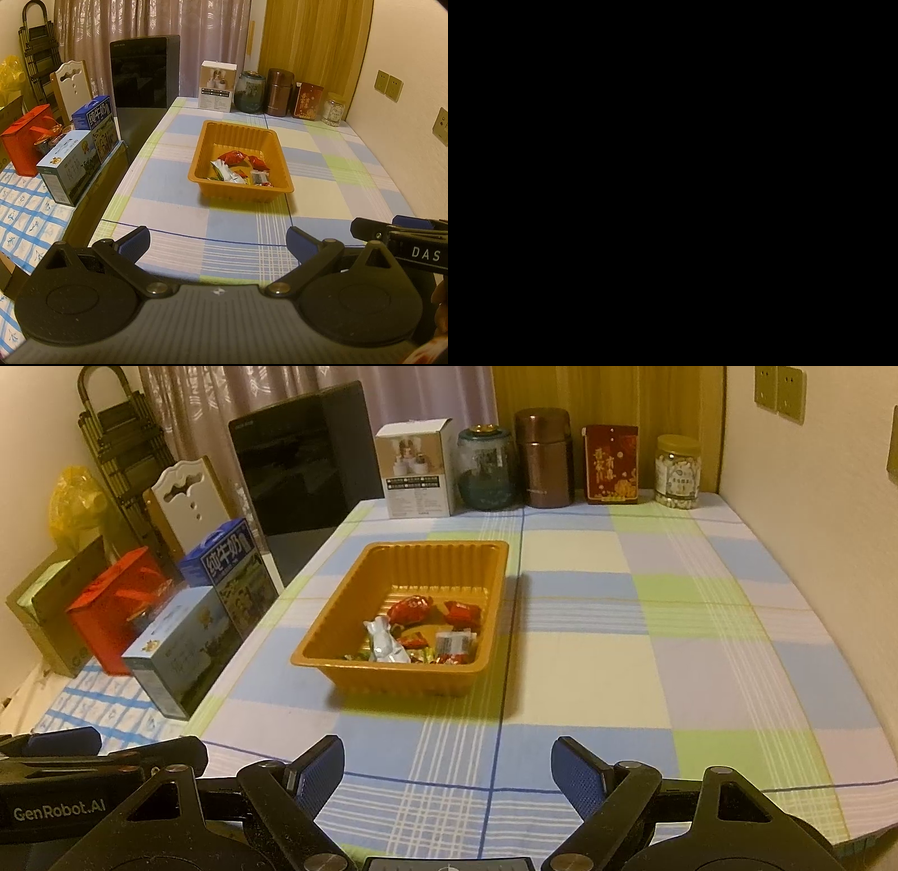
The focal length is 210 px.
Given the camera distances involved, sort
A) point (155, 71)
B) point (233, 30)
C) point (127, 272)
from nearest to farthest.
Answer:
1. point (127, 272)
2. point (155, 71)
3. point (233, 30)

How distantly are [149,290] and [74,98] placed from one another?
5.129ft

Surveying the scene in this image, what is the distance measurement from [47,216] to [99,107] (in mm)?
554

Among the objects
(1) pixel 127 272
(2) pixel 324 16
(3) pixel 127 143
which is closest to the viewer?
(1) pixel 127 272

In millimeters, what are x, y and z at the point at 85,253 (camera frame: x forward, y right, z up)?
(77, -61, -35)

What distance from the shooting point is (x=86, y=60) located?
1.495 m

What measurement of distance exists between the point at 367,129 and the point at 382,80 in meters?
0.242

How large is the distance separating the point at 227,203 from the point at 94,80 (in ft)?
6.653

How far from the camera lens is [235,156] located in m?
0.543

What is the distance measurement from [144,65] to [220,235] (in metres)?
0.899

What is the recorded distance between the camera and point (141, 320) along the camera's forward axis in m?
0.044

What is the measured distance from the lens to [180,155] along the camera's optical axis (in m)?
0.571

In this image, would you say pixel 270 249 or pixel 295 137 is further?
pixel 295 137

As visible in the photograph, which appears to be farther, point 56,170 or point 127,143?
point 127,143

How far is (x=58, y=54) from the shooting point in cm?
140.7

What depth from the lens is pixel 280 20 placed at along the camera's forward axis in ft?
2.176

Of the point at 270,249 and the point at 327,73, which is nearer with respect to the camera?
the point at 270,249

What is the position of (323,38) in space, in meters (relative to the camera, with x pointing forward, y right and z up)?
(0.686, 0.465, 0.614)

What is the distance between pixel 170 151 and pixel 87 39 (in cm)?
181.2

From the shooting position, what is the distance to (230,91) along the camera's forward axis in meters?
0.769

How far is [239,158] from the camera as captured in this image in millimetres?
546

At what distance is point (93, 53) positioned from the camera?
1454mm

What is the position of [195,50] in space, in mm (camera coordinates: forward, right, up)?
(1516, -191, 1054)
